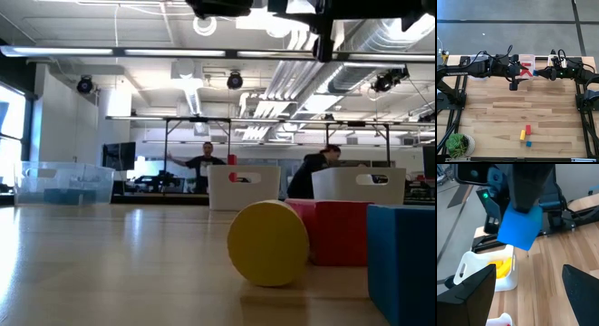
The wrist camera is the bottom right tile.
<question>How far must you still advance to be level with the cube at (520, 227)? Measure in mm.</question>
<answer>Still 26 mm.</answer>
